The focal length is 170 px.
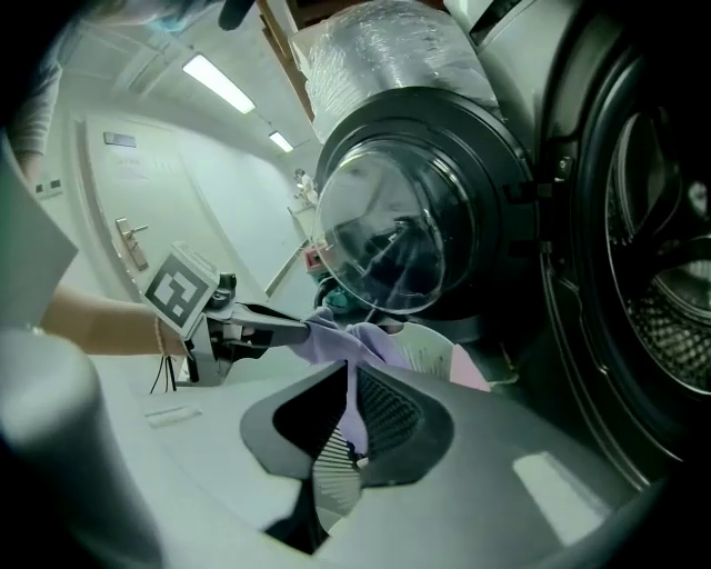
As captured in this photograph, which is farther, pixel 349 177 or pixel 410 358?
pixel 410 358

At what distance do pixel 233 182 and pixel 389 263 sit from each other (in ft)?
8.25

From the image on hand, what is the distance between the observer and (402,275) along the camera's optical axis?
0.25 metres

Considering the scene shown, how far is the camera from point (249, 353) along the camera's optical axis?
7.70 inches

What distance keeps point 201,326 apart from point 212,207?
6.148 ft

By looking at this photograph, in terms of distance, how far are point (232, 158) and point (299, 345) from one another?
296.1 cm

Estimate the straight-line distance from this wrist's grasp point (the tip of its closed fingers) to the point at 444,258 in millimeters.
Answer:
160

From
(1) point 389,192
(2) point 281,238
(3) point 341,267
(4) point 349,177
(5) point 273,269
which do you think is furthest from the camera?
(2) point 281,238

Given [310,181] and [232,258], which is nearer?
[232,258]

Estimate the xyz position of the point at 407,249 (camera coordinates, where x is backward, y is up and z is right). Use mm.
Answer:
(-213, 43, 71)

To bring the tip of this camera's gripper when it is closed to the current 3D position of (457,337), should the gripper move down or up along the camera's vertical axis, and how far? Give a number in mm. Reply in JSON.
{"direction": "down", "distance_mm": 124}

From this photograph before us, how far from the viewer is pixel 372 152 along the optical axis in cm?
20.1

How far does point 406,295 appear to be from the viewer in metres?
0.27

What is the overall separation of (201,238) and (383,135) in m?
1.58

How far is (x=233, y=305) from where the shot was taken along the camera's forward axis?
0.18 metres

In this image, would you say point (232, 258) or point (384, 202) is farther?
point (232, 258)

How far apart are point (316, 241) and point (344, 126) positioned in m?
0.23

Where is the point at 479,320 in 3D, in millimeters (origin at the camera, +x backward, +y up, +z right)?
(-415, -112, 366)

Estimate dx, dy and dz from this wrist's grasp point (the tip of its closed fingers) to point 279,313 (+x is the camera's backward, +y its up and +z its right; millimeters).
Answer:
(-121, 7, -99)

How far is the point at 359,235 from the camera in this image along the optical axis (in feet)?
0.87

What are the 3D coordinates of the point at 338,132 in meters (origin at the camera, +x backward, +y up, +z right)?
(-0.249, 0.274, -0.028)

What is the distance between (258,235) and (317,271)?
1719 mm

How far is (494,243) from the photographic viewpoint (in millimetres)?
200

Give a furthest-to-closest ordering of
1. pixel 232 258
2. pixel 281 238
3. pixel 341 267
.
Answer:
pixel 281 238 → pixel 232 258 → pixel 341 267

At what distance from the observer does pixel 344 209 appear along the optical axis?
26.7cm

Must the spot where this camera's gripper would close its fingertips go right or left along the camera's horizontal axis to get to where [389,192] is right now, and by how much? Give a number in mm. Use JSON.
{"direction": "right", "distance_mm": 52}

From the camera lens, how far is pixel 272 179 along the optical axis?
3023 mm
